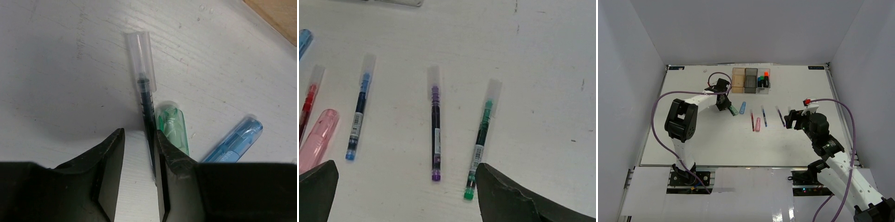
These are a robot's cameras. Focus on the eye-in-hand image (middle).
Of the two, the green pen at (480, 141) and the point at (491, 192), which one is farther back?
the green pen at (480, 141)
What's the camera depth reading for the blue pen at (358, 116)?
12.9 in
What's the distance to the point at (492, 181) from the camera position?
4.7 in
